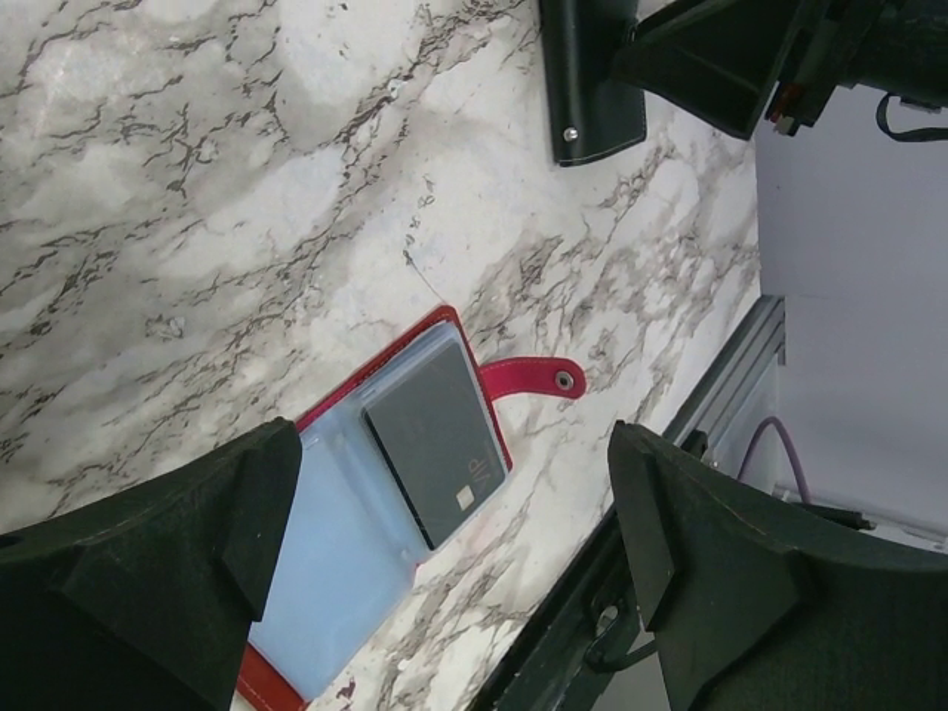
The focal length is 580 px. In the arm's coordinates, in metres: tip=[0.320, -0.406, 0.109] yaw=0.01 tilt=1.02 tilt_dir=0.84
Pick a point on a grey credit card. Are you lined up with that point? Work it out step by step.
Grey credit card: pixel (430, 422)
Going straight down, the gripper lands at: (275, 383)
Error right in the picture: about 0.063 m
Error up in the picture: about -0.027 m
Picture right, in the arm's axes = (cos(yaw), sin(yaw)) = (cos(0.01), sin(0.01)) = (1.000, 0.010)
Picture up, in the arm's axes = (-sin(yaw), cos(yaw)) = (-0.010, 1.000)
Move = error right * picture right + error up * picture up = 0.063 * (1.000, 0.010) + (-0.027) * (-0.010, 1.000) = (0.063, -0.026) m
Goal = tip + move = (0.320, -0.406) + (0.063, -0.026) = (0.383, -0.432) m
Length of the move = sqrt(0.063^2 + (-0.026)^2) = 0.068 m
Lined up (within 0.02 m)? 0.068 >= 0.02, so no
